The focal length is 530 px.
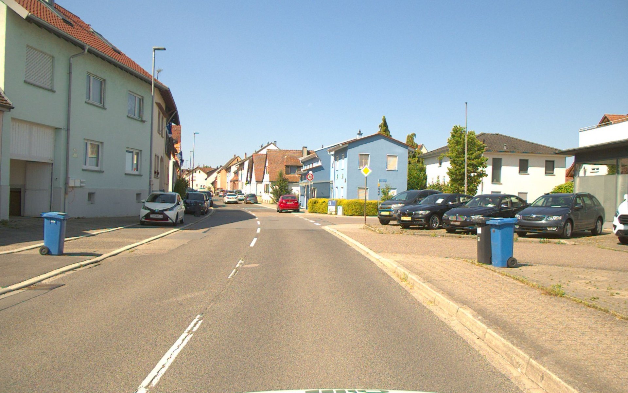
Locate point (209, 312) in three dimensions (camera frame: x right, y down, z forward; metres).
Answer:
(-1.43, 1.48, 6.89)

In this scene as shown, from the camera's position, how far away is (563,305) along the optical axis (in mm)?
6634

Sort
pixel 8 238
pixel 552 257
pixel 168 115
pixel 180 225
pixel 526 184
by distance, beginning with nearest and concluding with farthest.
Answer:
pixel 552 257, pixel 8 238, pixel 180 225, pixel 168 115, pixel 526 184

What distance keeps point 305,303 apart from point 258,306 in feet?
2.25

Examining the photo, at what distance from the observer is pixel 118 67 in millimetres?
25535

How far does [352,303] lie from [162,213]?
57.9 feet

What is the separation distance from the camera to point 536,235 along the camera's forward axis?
18.0 meters

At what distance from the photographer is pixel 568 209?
700 inches

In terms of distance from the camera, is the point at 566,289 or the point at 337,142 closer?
the point at 566,289

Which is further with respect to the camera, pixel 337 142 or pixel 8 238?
pixel 337 142

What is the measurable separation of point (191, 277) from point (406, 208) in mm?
13465

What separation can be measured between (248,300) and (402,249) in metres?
7.55

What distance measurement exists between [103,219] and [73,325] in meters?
18.9

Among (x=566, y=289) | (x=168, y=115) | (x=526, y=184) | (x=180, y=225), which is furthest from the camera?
(x=526, y=184)

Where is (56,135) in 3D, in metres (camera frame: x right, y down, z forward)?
(-10.84, -2.26, 21.75)

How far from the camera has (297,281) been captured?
9507 mm

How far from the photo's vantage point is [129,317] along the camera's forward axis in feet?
21.8

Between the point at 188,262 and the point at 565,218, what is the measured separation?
1230cm

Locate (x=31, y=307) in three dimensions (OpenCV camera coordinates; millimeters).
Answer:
(-3969, 1496, 7280)

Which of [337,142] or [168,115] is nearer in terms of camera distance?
[168,115]

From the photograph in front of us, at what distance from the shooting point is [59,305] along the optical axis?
24.2 ft

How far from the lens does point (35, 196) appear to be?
21381 mm

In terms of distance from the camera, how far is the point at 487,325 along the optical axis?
562 centimetres
